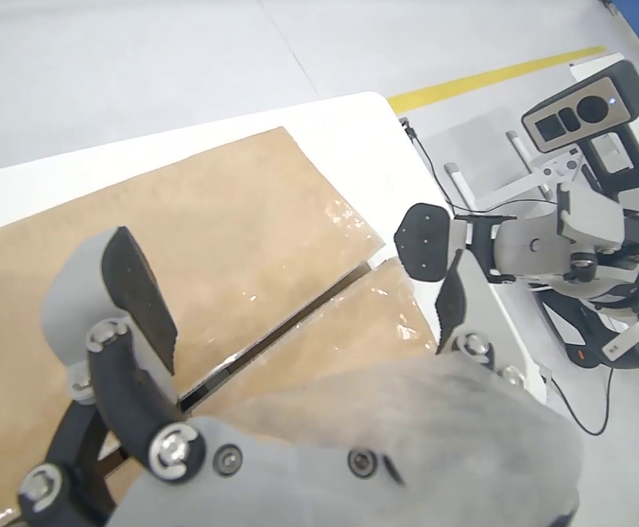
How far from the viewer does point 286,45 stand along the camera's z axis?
4.546 feet

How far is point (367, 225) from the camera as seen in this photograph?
0.217 metres

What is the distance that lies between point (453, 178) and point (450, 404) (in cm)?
175.8

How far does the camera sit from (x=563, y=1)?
3695 millimetres

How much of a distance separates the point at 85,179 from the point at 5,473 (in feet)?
0.889

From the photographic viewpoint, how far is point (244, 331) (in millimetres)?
174

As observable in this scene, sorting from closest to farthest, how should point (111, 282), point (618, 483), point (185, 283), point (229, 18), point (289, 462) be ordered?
1. point (289, 462)
2. point (111, 282)
3. point (185, 283)
4. point (229, 18)
5. point (618, 483)

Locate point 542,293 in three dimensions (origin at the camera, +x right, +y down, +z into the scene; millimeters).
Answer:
(1105, 149, 1648)

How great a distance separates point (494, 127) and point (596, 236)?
7.503 feet

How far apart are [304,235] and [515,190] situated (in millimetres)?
1571

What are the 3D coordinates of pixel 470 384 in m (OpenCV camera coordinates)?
(0.035, 0.028, 0.078)

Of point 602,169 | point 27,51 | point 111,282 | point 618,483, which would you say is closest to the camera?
point 111,282

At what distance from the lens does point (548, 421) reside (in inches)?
2.94

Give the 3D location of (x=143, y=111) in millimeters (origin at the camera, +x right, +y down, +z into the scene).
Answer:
(-597, -517, 993)

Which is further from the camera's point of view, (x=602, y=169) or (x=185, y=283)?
(x=602, y=169)

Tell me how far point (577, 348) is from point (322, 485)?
2066 mm

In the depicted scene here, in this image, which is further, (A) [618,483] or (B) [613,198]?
(A) [618,483]

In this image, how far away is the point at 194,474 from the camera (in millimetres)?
56

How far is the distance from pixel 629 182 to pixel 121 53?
139.5cm

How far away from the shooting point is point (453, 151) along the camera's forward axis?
1.741 metres

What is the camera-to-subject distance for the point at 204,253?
0.180 m

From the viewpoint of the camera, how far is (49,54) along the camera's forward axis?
88.6cm

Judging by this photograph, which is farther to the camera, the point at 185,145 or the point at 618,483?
the point at 618,483
